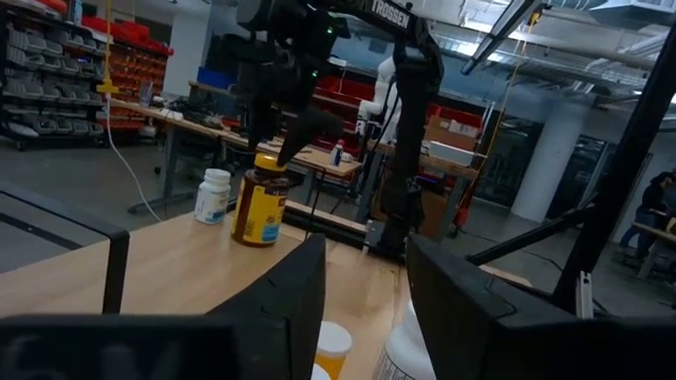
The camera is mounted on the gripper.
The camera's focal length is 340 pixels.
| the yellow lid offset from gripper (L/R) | left: 12.2cm |
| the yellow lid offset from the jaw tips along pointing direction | 40.3cm |
